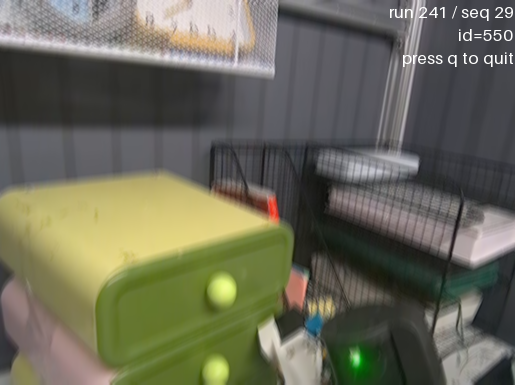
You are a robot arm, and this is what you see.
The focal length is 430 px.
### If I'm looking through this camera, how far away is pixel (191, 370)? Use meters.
Maybe 0.352 m.

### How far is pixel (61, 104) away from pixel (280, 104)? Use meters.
The distance is about 0.327 m.

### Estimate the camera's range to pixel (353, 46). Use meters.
That's 0.789 m.

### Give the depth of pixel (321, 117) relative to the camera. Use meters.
0.781 m from the camera.

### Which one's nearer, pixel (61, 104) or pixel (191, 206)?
Pixel (191, 206) is nearer.

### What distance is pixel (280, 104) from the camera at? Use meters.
Somewhere near 0.723 m.

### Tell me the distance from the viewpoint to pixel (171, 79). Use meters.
I'd say 0.609 m.

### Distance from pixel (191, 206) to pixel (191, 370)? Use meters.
The distance is about 0.141 m.

